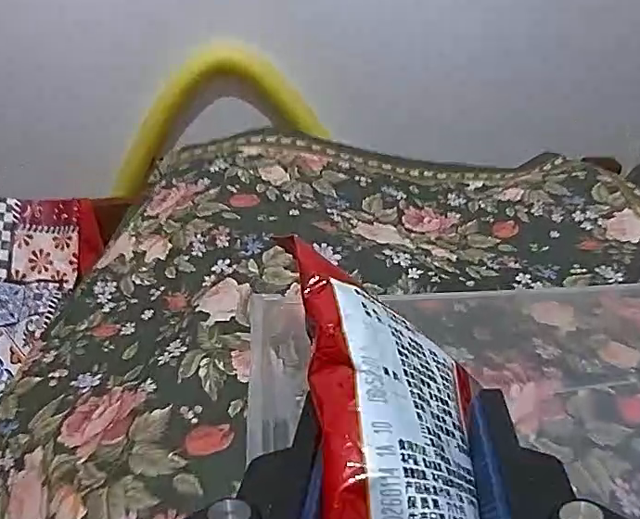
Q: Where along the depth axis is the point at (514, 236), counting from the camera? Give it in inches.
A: 21.4
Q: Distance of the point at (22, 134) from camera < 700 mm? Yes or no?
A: no
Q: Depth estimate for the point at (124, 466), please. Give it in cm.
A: 28.8
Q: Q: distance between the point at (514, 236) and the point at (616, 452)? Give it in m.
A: 0.295
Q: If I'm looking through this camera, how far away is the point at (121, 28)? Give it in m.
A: 1.244
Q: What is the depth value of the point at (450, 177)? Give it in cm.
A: 67.0
